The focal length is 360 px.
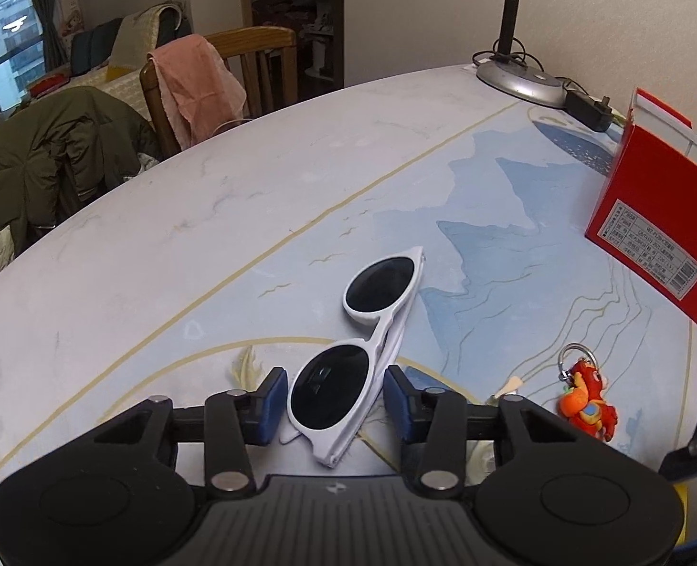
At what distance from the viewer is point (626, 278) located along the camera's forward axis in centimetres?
22.6

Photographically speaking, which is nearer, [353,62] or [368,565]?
[368,565]

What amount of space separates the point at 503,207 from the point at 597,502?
265mm

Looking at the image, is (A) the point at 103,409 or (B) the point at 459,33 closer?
(A) the point at 103,409

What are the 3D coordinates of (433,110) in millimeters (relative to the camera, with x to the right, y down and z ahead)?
(107, -215, 402)

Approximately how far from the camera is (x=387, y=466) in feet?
0.476

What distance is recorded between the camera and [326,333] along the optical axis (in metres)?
0.192

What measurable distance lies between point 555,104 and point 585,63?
0.284 metres

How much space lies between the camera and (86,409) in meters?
0.151

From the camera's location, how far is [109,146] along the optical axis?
0.706 metres

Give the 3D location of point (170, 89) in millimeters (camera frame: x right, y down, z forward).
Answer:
(-423, -471, 694)

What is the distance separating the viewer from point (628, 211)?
21.1cm

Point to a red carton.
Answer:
[659,202]

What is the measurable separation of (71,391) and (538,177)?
422mm

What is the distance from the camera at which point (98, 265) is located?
0.728ft

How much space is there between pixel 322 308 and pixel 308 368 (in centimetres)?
4.8

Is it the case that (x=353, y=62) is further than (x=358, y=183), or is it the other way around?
(x=353, y=62)

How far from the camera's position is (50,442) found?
13.4cm
